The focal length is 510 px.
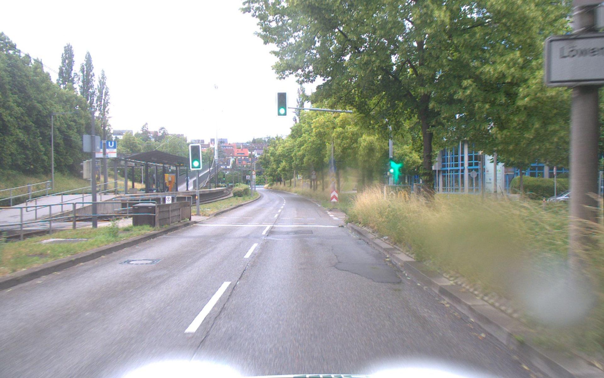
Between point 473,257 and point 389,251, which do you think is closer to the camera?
point 473,257

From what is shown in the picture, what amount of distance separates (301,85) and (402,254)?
5.94m

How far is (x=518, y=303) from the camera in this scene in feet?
19.0

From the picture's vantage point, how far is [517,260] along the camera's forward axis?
650 centimetres

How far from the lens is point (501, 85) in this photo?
1223 centimetres

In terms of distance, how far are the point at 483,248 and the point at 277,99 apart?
67.9 feet

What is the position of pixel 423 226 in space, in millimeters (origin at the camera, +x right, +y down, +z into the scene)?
(2198, 732, 9589)

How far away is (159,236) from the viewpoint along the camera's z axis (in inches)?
644

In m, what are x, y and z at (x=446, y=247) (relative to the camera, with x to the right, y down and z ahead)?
(2.38, 0.99, 8.65)

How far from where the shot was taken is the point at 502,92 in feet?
39.0

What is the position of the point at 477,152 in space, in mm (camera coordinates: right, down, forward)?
(5268, -990, 15680)

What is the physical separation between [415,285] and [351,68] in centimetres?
643

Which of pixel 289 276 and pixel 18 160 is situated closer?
pixel 289 276

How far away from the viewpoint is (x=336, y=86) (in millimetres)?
13990

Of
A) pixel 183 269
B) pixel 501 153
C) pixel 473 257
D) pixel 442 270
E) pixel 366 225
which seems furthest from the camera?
pixel 366 225

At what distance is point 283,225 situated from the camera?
888 inches

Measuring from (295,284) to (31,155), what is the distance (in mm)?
69049

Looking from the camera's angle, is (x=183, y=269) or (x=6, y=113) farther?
(x=6, y=113)

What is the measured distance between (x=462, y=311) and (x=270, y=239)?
10281mm

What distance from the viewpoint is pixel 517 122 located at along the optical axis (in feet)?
39.5

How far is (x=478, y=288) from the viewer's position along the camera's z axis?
23.1 ft

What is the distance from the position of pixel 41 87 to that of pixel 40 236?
218 ft

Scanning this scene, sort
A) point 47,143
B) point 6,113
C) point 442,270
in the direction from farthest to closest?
point 47,143 > point 6,113 > point 442,270
